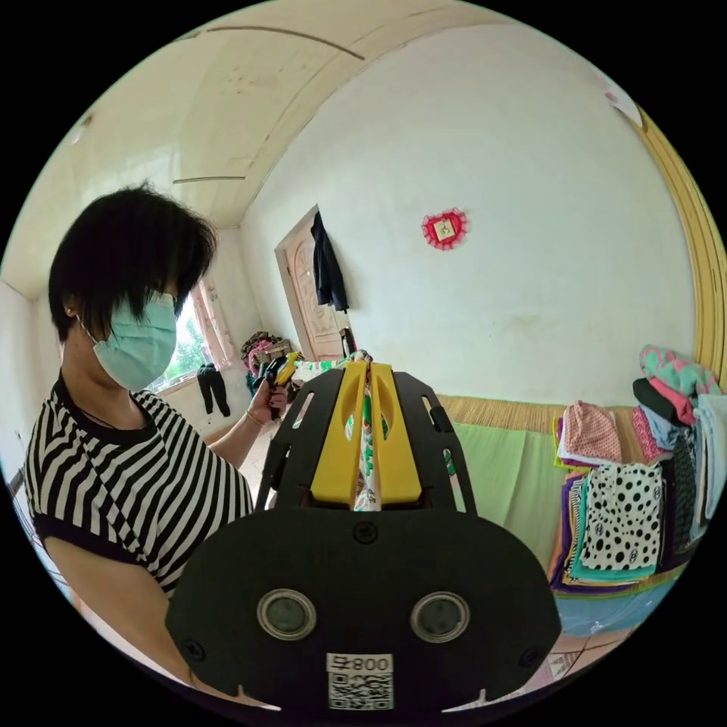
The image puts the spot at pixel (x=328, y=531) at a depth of 4 centimetres.
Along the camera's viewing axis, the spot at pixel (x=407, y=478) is 6 centimetres out.
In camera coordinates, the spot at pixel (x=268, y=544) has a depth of 4 centimetres.
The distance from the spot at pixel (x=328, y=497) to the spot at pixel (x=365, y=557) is 2 centimetres.
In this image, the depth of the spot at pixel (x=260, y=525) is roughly 4 centimetres.
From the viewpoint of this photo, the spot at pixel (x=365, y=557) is 4 centimetres away.
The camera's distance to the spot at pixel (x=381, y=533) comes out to 4 centimetres.
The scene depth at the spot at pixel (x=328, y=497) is 6 centimetres.
